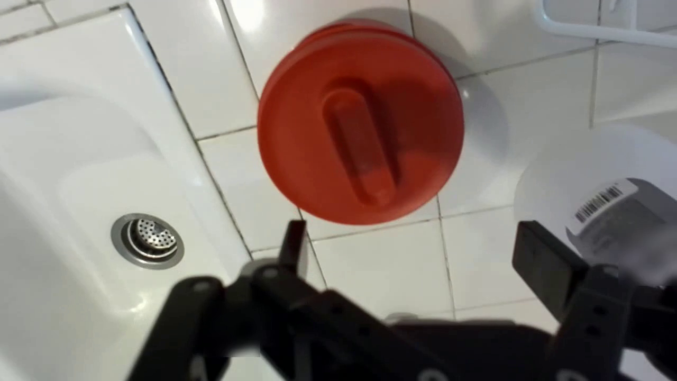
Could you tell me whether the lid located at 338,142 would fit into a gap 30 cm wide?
Yes
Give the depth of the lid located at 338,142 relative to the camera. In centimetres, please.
20.4 cm, roughly.
